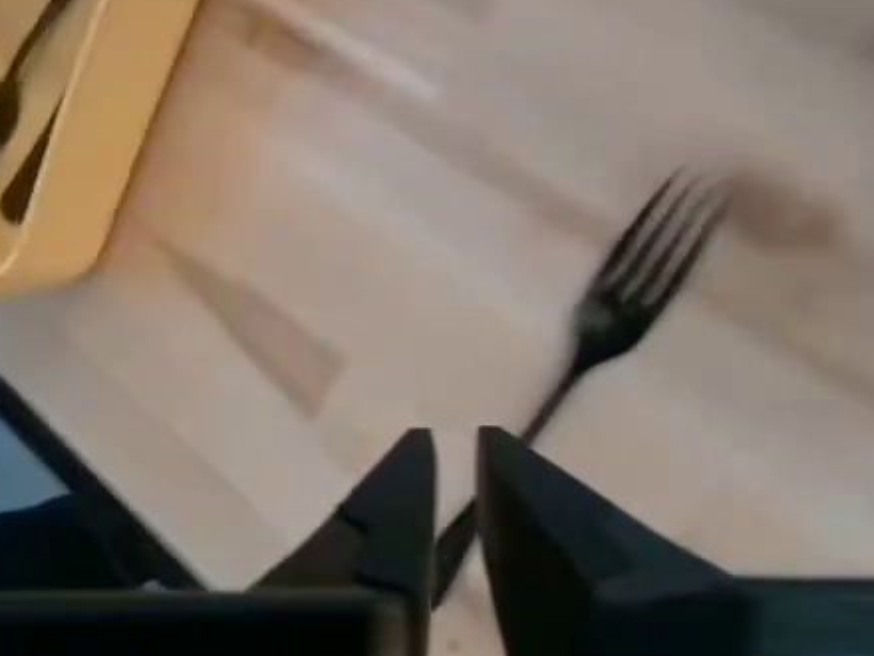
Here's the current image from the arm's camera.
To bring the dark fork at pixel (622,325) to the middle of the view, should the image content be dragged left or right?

left

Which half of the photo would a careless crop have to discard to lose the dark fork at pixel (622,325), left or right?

right

